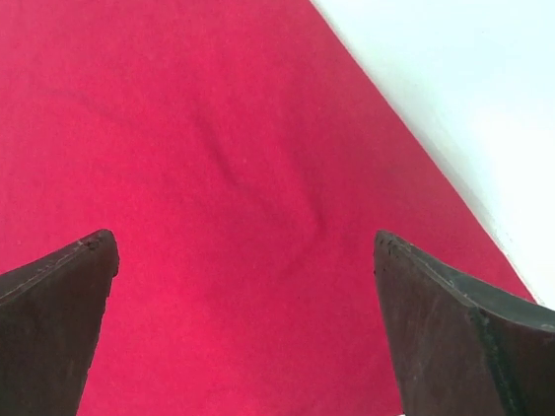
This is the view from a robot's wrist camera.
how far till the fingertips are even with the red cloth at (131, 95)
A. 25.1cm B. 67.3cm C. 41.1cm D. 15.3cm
D
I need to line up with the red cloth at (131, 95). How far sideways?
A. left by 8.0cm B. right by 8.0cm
A
